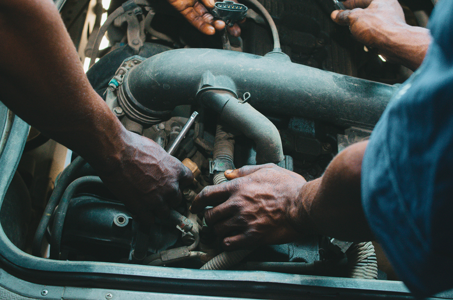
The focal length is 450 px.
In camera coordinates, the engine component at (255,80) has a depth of 64 centimeters.
